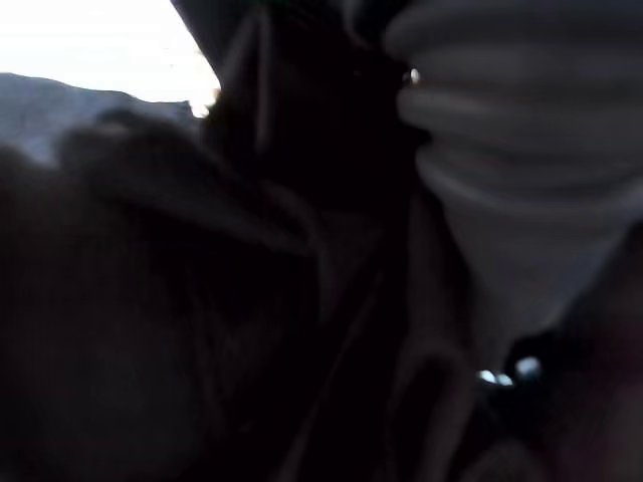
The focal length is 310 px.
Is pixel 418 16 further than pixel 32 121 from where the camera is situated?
No

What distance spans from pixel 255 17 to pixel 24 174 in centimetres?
6.3

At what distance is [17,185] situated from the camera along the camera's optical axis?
0.07 metres

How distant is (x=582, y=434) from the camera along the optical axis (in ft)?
0.31

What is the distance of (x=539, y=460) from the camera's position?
0.09 metres

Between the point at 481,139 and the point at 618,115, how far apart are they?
0.02m

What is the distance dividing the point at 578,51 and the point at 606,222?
0.03m

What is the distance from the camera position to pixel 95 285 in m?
0.07

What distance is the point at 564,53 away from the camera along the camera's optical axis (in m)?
0.05

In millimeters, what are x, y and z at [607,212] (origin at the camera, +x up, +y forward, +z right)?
(9, 60, 53)

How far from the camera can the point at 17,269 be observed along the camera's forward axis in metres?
0.07

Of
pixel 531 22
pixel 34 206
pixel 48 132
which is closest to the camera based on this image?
pixel 531 22

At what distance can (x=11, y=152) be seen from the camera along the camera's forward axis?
0.07 m

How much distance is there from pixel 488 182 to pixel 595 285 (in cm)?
7.6

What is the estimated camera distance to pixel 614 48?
0.148ft

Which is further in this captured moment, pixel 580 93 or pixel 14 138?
pixel 14 138

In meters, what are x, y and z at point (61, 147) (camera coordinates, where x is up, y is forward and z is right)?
(0.025, 0.071, -0.060)

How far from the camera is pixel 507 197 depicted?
64 millimetres

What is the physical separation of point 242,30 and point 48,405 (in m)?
0.10

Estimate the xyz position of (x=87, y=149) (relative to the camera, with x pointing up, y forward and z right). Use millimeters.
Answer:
(25, 72, -55)

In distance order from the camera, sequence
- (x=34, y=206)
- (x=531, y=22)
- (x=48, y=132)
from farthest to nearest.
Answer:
(x=48, y=132)
(x=34, y=206)
(x=531, y=22)

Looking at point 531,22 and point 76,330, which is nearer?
point 531,22

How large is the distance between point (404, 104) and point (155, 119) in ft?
0.19
